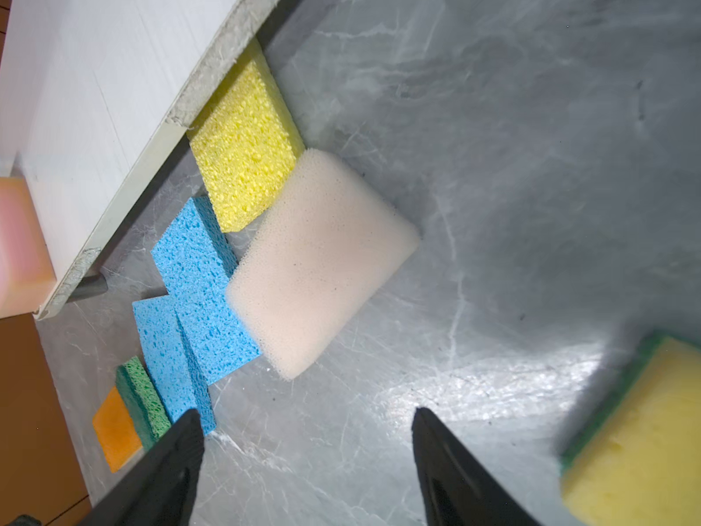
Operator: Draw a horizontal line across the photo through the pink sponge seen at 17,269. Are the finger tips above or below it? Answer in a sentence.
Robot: In the photo, the finger tips are below the pink sponge seen at 17,269.
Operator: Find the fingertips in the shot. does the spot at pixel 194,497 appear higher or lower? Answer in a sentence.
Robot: The spot at pixel 194,497 is lower in the shot.
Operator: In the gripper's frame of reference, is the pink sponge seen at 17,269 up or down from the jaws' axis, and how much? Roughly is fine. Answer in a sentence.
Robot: In gripper coordinates, the vertical correction needed to align with the pink sponge seen at 17,269 is 0.03m down.
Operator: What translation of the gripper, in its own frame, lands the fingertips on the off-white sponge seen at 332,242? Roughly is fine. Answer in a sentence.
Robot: In the tool frame, the off-white sponge seen at 332,242 is offset from the fingertips by 0.01m to the right, 0.03m up and 0.07m forward.
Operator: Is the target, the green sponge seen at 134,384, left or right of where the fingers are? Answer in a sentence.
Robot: Compared with the jaws, the green sponge seen at 134,384 is off to the left.
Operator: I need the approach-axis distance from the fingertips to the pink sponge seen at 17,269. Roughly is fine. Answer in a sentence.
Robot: The remaining forward travel before the fingers are even with the pink sponge seen at 17,269 is 0.15m.
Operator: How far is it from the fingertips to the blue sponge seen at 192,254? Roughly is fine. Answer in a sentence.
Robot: From the fingertips, the distance to the blue sponge seen at 192,254 comes to 0.17m.
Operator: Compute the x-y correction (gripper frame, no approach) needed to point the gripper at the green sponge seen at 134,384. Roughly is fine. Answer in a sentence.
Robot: To center the green sponge seen at 134,384 on the tool axis, the gripper moves 0.16m to the left and 0.14m down.
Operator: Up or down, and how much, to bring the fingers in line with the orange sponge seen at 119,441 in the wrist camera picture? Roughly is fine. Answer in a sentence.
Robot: The gripper's vertical error to the orange sponge seen at 119,441, expressed in its own frame, is 0.25m down.
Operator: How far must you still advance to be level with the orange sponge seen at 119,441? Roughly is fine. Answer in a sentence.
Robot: In the gripper's forward direction, the gap from the tips to the orange sponge seen at 119,441 measures 0.16m.
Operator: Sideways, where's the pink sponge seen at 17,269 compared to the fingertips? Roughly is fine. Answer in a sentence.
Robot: The left-right offset of the pink sponge seen at 17,269 with respect to the end effector is 0.24m to the left.
